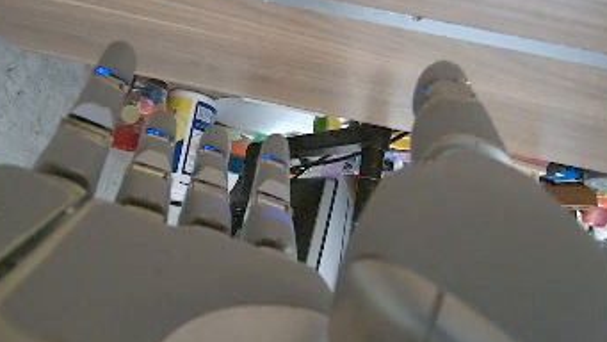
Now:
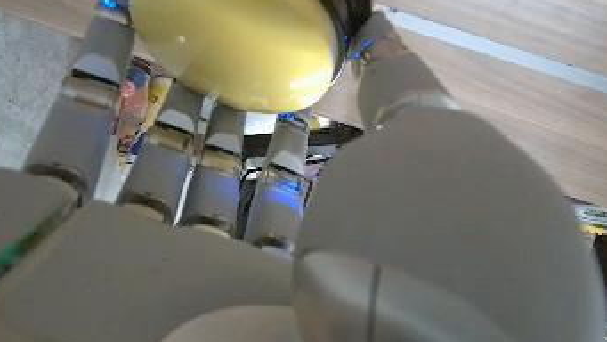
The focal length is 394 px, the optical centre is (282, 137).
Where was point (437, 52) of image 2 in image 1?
[463, 52]
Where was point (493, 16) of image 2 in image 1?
[524, 15]
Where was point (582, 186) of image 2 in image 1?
out of view
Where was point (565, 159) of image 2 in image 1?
[600, 139]
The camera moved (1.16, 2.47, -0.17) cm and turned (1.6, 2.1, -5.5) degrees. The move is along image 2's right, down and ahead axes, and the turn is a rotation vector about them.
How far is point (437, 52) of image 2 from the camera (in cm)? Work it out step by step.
Match in image 1: (463, 52)
Lens distortion: small, but non-square pixels can throw off triangulation
Depth ≈ 33.0 cm
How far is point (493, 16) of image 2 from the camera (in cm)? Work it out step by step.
Match in image 1: (524, 15)
Lens distortion: small, but non-square pixels can throw off triangulation
Depth ≈ 27.2 cm
